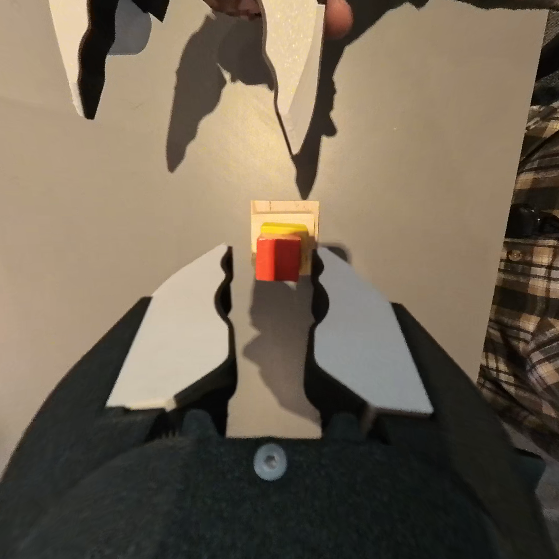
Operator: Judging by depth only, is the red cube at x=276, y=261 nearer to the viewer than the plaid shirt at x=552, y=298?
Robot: yes
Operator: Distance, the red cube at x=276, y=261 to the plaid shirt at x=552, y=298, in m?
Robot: 0.292
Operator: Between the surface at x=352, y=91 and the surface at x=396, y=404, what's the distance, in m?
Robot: 0.242
